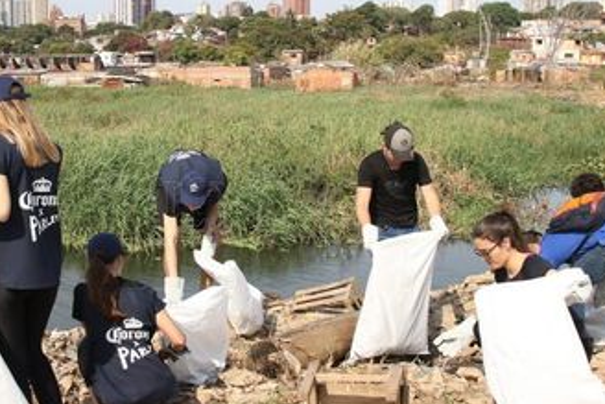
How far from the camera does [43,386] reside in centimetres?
354

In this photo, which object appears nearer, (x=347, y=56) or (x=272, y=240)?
(x=272, y=240)

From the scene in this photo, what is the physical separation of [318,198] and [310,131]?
9.78 ft

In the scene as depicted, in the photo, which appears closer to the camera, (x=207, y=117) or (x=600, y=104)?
(x=207, y=117)

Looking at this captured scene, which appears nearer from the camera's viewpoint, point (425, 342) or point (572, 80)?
point (425, 342)

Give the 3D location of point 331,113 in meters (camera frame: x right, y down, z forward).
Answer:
(0.63, -1.97, 20.83)

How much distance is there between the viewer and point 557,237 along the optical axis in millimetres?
4893

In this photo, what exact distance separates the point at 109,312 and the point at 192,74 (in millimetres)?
37350

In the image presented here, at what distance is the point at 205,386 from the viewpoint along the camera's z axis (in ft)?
14.6

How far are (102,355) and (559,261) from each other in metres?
2.38

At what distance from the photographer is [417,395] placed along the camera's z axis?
171 inches

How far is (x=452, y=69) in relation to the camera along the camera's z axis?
144ft

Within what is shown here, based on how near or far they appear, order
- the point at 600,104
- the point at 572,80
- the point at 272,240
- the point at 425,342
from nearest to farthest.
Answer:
1. the point at 425,342
2. the point at 272,240
3. the point at 600,104
4. the point at 572,80

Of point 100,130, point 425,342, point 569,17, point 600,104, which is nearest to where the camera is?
point 425,342

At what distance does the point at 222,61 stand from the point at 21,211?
54.5 m

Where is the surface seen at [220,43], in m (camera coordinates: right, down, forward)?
(-6.30, -12.20, 71.31)

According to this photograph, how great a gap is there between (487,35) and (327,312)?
5056cm

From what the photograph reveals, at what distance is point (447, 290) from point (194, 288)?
3.02m

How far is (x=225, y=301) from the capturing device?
4575 mm

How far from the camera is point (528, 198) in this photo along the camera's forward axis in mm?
13832

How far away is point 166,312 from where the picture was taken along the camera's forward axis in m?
4.18

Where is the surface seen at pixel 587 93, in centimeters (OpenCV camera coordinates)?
(972, -374, 3259)

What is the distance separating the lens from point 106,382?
3889 mm
